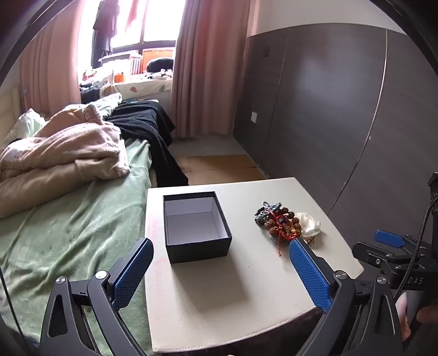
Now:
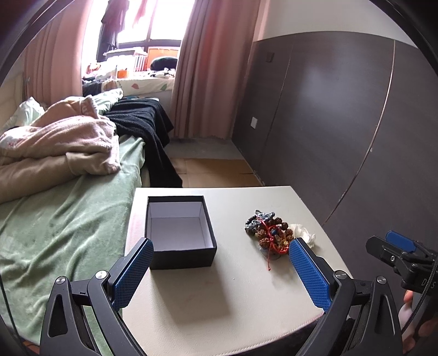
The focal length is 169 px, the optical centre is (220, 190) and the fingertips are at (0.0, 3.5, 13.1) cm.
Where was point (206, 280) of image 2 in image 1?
[223, 269]
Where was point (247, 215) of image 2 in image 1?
[256, 207]
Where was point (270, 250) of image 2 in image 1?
[279, 238]
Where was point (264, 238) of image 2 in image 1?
[273, 227]
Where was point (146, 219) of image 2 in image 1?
[164, 217]
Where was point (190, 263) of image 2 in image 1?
[207, 253]
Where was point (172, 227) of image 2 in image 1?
[188, 222]
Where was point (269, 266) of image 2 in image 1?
[279, 252]
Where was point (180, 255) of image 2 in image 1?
[198, 247]
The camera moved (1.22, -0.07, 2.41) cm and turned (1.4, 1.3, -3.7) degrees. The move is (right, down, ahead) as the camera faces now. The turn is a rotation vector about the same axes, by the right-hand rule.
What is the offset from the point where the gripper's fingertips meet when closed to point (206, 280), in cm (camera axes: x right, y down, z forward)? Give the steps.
Match in image 1: (223, 269)
Lens distortion: too large to triangulate
Depth by eye ≈ 23.8 cm
Right of the camera ≈ -2.2 cm
Down from the camera ≈ 14.2 cm
Offset = (right, down, depth) - fingertips = (-2.2, 14.2, 23.8) - (0.0, 3.5, 13.1) = (-2.2, 10.7, 10.7) cm
Is that point where the fingertips would close? no
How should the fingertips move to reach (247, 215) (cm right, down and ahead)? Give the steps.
Match in image 1: (256, 207)
Lens distortion: small
Without the rotation = (256, 207) rotated by (-1.4, -1.3, 3.7) degrees = (251, 213)
Parallax in x = 251 - 247 = 4 px, too small to triangulate
Depth by eye ≈ 36.8 cm
Right of the camera ≈ 5.9 cm
Down from the camera ≈ 5.7 cm
Offset = (right, down, depth) - fingertips = (5.9, 5.7, 36.8) - (0.0, 3.5, 13.1) = (5.9, 2.2, 23.7) cm
Is that point where the fingertips would close? no
